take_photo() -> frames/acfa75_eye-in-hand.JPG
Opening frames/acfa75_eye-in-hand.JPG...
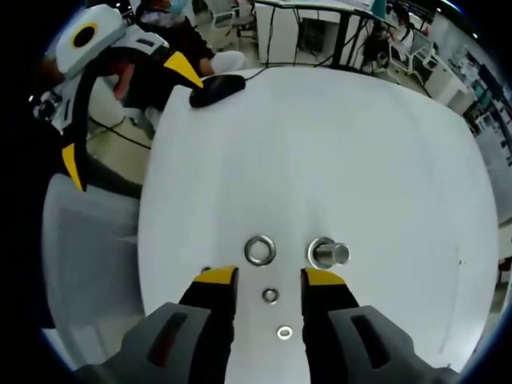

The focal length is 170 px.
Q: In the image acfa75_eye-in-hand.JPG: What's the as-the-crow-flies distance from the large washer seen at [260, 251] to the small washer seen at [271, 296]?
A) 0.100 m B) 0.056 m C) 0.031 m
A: B
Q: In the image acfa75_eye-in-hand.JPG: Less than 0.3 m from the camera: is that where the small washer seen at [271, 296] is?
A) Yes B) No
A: A
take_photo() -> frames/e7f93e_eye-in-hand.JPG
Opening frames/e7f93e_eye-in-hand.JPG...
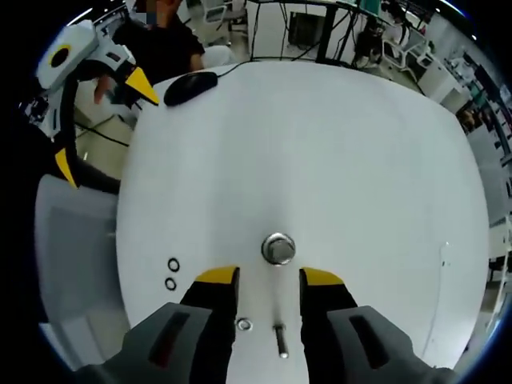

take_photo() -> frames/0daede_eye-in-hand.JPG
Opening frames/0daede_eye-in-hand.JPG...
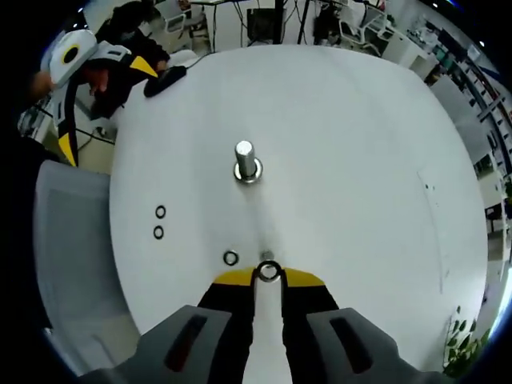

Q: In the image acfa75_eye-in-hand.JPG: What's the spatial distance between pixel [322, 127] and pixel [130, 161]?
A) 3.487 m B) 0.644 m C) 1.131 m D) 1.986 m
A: C
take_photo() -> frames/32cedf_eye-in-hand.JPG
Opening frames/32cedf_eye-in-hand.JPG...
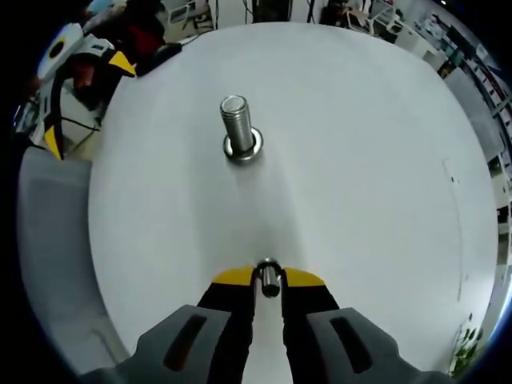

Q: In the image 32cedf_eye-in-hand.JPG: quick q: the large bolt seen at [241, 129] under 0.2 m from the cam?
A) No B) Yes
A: B
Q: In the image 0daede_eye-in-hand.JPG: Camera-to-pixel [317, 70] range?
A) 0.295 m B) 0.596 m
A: A
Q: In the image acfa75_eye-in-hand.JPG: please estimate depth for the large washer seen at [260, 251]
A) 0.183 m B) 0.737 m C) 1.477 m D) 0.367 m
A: A
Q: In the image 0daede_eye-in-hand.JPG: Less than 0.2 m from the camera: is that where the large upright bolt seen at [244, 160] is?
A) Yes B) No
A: A
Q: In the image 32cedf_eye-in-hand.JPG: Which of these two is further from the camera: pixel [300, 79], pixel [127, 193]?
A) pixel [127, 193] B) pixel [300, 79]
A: B
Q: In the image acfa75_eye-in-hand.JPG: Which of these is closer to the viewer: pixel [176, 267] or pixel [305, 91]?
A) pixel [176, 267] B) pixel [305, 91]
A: A
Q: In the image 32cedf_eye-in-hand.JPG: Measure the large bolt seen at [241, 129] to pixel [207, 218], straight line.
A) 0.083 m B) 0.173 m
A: A
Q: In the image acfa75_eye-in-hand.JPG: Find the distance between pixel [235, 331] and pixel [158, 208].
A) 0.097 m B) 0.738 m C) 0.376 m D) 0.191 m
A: D
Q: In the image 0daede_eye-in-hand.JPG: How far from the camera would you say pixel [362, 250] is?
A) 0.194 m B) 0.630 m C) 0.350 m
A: A
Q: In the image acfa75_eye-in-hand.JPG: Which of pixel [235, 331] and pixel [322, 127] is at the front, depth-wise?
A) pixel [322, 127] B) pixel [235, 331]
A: B
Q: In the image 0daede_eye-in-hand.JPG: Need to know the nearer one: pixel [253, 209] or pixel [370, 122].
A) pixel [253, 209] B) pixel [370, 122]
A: A
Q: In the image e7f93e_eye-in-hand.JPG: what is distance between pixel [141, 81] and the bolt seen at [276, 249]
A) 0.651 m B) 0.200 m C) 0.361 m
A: B
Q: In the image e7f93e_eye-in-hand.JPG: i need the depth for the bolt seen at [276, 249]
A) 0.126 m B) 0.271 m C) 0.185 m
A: A
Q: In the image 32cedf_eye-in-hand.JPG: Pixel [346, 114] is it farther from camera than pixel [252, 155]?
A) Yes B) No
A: A
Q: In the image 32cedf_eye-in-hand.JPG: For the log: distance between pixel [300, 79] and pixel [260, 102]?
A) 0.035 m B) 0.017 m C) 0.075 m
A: C
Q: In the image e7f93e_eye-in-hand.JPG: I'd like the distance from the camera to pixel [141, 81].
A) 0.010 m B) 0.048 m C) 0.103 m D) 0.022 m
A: C
